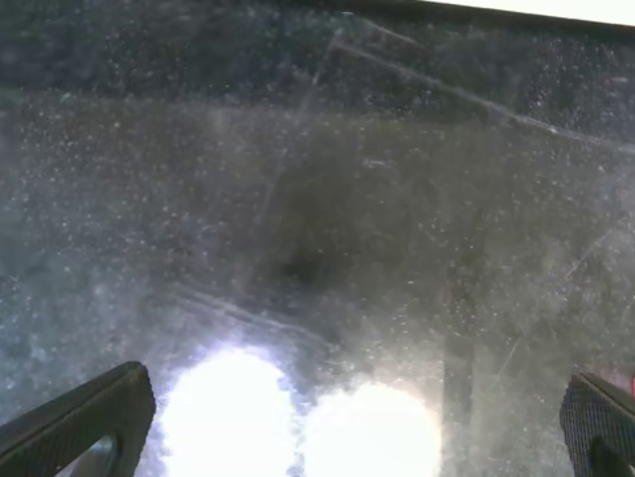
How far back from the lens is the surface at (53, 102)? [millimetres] Approximately 256 millimetres.
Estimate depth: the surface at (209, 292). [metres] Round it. The surface at (209, 292) sits about 0.25 metres away.
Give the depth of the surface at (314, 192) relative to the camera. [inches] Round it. Around 10 inches.
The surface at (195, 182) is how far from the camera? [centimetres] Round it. Maybe 25 centimetres.
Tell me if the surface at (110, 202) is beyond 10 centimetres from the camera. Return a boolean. True
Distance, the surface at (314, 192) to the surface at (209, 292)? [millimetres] I'd say 82 millimetres.
